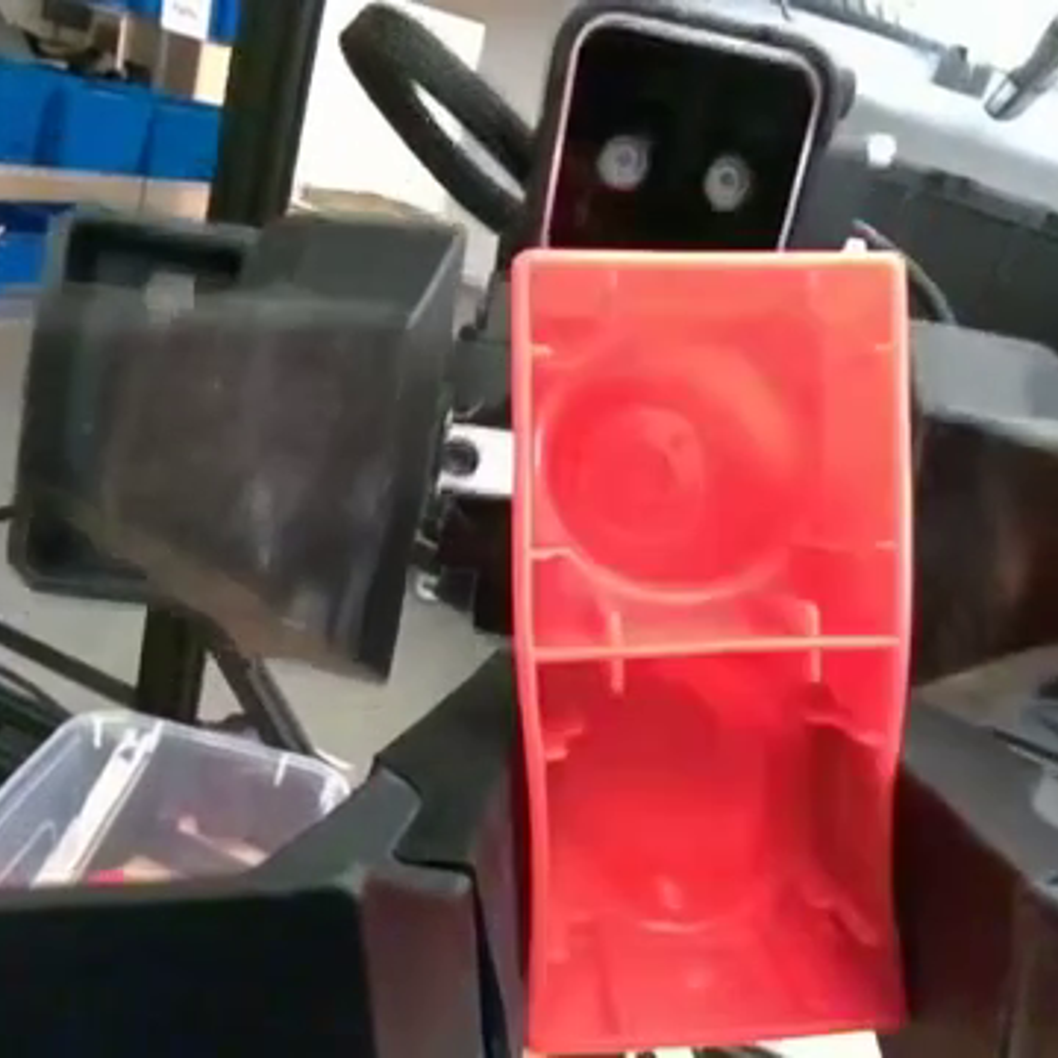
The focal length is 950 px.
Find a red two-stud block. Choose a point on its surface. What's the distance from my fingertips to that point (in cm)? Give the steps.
Where the fingertips would meet: at (690, 695), depth ≈ 10.9 cm
Red two-stud block: at (715, 468), depth ≈ 8.4 cm
Ahead = object depth - fingertip depth = 8.4 - 10.9 = -2.5 cm
Right of the fingertips ≈ 0.0 cm
Down from the fingertips ≈ -2.4 cm
Straight-line distance = √(ahead² + right² + down²) = √((-2.5)² + 0.0² + (-2.4)²) = 3.5 cm
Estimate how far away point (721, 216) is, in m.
0.168
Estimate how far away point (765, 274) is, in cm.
8.2
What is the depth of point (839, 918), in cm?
8.7
